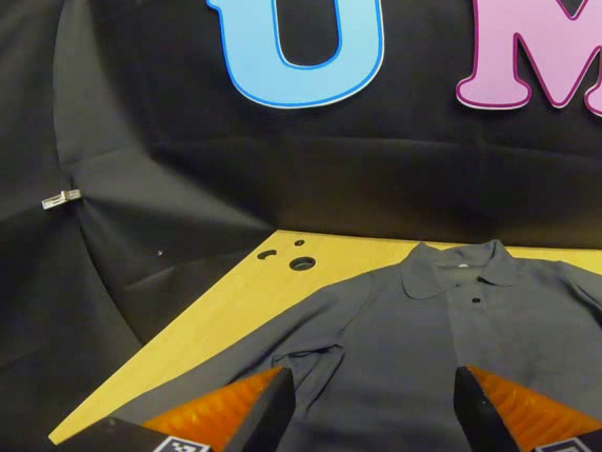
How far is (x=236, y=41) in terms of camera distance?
20.61 inches

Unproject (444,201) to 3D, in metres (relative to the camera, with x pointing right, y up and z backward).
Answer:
(0.258, 0.051, -0.567)

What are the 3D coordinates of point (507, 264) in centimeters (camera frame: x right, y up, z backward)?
(36.4, -8.1, -51.5)

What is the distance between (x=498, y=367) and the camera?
1.044 ft

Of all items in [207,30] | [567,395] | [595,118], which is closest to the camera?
[567,395]

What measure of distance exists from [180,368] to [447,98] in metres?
0.60

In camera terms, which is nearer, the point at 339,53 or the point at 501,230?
the point at 339,53

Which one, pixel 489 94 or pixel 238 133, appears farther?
pixel 238 133

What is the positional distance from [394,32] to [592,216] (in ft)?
1.65

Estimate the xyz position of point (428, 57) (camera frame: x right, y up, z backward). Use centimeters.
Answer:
(17.2, 28.2, -40.9)

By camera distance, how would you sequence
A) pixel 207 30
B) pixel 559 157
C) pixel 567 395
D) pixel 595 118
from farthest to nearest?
pixel 207 30
pixel 559 157
pixel 595 118
pixel 567 395

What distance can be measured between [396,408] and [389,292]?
24.5cm

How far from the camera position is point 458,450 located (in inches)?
9.23

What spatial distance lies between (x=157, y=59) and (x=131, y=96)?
139 millimetres

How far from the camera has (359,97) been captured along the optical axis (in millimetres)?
499

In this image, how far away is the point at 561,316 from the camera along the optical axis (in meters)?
0.36

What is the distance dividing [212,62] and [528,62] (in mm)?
551

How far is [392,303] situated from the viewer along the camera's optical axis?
0.50 metres

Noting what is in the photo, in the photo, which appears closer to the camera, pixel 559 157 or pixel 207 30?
pixel 559 157

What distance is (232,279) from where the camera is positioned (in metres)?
0.67

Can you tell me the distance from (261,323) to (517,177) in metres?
0.50

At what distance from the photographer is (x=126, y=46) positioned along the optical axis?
0.62m

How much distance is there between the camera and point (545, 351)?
0.31 metres
